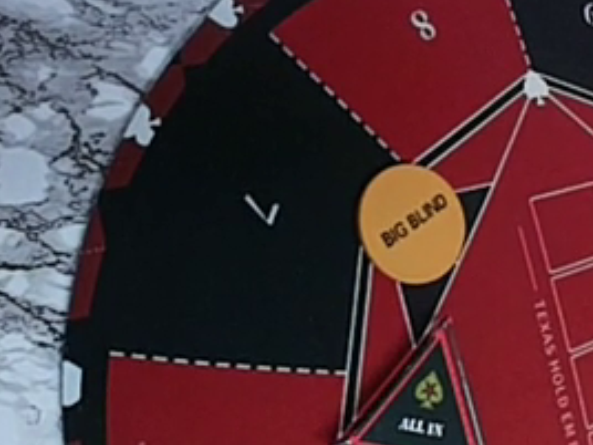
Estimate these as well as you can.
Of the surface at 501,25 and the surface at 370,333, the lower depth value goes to the surface at 370,333.
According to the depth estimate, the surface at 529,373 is 12.2 inches from the camera.
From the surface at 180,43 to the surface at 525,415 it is 8.3 inches.
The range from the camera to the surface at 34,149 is 10.0 inches.
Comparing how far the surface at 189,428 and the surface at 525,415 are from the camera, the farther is the surface at 525,415.
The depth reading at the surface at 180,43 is 11.1 inches.
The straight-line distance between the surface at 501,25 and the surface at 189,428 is 9.1 inches.
